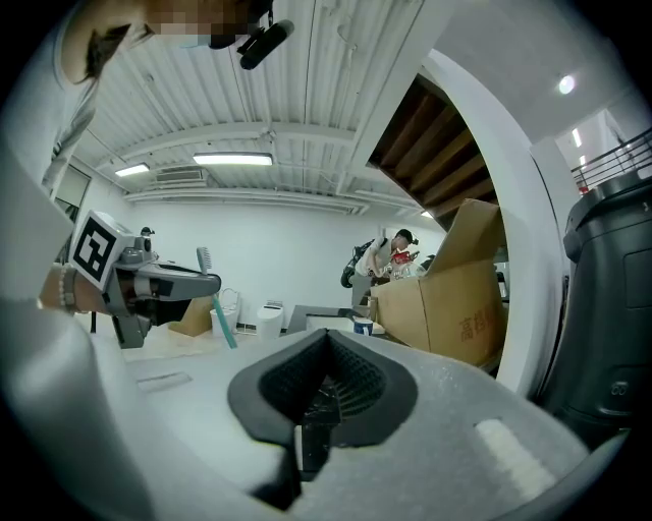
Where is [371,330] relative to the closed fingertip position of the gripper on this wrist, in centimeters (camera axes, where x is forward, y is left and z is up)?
(45.2, -18.1, -23.8)

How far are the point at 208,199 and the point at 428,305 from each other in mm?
3831

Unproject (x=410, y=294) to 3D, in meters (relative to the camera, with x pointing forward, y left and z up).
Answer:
(0.526, -0.310, -0.144)

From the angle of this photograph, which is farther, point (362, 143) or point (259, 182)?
point (259, 182)

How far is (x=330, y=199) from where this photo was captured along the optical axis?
8.557 feet

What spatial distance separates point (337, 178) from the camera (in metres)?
2.498

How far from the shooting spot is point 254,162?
1.704 meters

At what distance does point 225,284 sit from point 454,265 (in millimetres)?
3219

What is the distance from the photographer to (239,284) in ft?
8.606

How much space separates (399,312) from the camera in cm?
60.1

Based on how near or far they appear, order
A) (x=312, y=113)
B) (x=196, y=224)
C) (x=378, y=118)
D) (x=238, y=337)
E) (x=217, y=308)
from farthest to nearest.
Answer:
(x=196, y=224) > (x=238, y=337) > (x=312, y=113) > (x=378, y=118) > (x=217, y=308)

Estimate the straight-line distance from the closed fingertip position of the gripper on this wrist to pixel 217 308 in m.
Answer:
0.166

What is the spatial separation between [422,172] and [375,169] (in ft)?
2.036

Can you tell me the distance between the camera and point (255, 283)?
2.672 meters

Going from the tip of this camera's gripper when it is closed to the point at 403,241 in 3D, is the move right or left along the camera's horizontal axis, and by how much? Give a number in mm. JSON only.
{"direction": "right", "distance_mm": 861}

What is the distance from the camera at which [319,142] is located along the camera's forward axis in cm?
178.7

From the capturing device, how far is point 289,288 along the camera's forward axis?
9.030 feet

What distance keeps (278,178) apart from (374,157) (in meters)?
1.714

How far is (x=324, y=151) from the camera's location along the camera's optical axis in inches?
75.92

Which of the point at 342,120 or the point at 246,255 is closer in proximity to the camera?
the point at 342,120

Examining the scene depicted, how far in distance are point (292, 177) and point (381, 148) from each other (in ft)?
5.138

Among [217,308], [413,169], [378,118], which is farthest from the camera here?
[413,169]

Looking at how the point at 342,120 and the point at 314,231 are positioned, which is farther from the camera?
the point at 314,231

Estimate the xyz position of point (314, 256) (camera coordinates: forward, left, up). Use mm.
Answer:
(2887, 242, -12)

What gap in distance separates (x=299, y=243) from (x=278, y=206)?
0.878m

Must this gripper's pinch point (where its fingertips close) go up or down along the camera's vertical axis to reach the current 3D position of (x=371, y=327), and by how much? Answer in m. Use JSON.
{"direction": "down", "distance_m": 0.225}

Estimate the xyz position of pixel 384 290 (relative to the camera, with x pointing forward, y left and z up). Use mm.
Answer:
(744, -292, -174)
